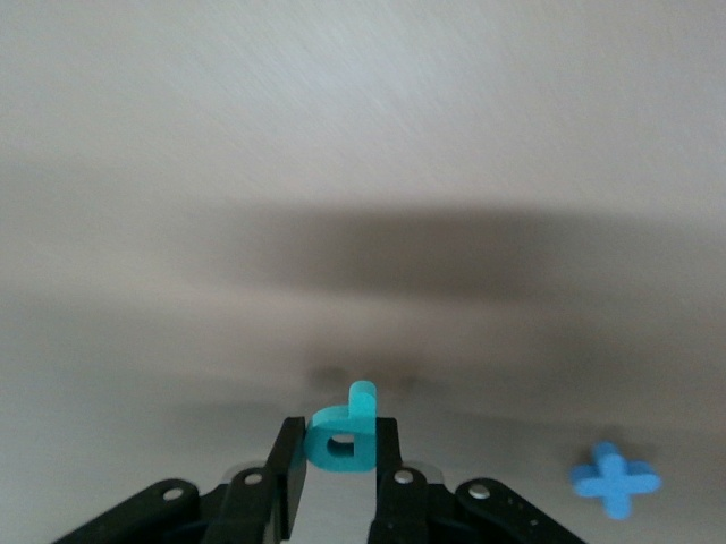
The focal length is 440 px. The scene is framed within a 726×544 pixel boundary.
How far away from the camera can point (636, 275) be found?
0.491 feet

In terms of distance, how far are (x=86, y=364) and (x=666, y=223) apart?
0.726 feet

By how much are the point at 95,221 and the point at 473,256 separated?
0.137m

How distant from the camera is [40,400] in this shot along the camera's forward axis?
18.3cm

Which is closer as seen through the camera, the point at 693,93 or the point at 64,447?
the point at 693,93

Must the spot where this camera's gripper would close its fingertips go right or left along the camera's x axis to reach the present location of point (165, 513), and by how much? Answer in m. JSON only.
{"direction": "left", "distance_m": 0.037}

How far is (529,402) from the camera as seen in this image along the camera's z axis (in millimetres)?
167

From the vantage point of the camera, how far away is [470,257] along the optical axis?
0.153 m

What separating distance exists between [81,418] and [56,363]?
0.087ft

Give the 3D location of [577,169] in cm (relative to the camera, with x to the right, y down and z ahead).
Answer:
(6.8, -3.5, 14.1)

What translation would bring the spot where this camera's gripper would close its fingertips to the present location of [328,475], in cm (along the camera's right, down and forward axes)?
(-0.6, 2.1, 2.0)

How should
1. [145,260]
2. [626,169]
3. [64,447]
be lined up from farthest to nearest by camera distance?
[64,447]
[145,260]
[626,169]

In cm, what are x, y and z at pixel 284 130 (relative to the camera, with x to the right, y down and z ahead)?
(-2.7, -4.8, 14.5)

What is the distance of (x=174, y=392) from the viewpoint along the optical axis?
0.582ft

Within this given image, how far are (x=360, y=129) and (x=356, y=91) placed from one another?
1.2 cm

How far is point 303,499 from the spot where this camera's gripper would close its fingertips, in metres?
0.045

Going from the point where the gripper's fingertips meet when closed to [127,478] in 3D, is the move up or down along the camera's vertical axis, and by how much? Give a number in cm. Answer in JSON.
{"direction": "down", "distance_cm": 2.7}

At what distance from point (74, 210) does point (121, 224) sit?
18 millimetres

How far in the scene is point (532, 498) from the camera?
0.587ft

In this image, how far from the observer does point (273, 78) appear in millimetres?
141

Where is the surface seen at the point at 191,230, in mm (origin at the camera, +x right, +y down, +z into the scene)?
(-63, -17, 157)

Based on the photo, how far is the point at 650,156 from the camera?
0.139m

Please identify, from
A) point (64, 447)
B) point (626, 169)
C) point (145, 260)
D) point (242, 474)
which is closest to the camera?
point (242, 474)

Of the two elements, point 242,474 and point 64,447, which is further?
point 64,447

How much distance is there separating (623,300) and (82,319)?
0.202 meters

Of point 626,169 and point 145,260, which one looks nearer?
point 626,169

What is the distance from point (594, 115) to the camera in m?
0.137
